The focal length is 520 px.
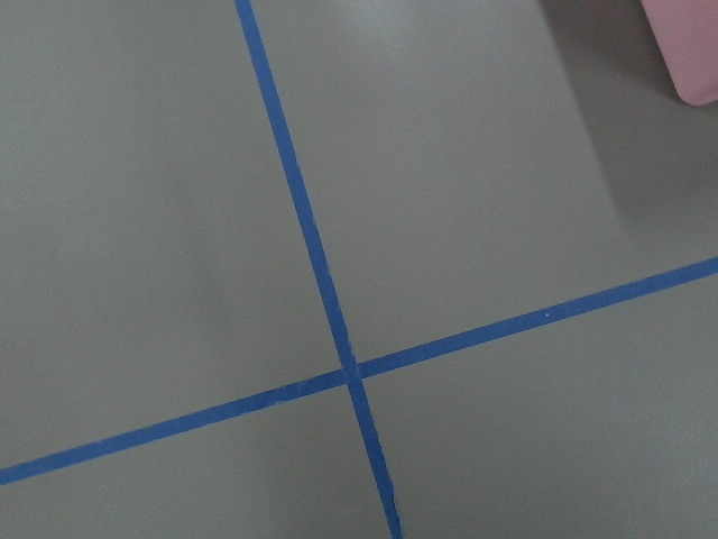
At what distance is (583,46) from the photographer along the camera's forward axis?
33.9cm

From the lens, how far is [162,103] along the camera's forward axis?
0.344 metres

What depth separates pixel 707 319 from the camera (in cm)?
33.1

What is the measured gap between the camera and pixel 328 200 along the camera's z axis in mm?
340

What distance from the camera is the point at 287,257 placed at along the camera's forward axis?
339mm

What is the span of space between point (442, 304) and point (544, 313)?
0.066 m

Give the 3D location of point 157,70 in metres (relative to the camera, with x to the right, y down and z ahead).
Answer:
(-0.134, -0.134, 0.345)

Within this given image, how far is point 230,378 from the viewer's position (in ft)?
1.098

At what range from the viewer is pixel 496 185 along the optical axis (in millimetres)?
338

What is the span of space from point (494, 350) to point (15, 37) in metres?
0.381

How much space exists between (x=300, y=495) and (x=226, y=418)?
68 millimetres

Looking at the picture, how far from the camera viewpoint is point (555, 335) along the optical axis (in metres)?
0.334

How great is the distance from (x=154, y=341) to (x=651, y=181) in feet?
1.107

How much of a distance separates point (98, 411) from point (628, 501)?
0.344 meters

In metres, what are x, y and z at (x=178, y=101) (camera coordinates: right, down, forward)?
(-0.119, -0.112, 0.344)

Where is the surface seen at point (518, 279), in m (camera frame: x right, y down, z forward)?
(0.103, 0.005, 0.336)

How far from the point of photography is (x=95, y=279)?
1.117 feet

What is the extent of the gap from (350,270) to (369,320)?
0.035 metres
